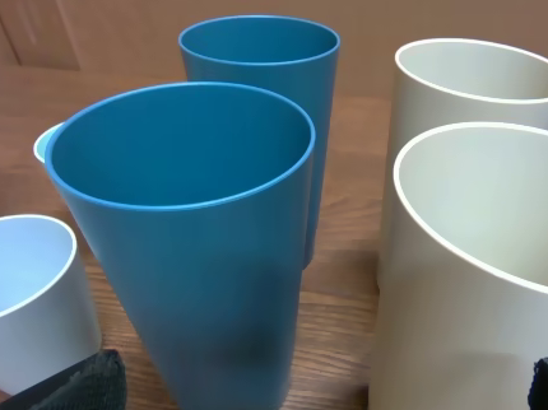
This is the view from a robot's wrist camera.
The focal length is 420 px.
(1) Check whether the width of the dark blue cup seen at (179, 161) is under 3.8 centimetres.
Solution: Nope.
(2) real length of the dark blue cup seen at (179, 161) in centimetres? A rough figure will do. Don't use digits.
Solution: Fourteen centimetres.
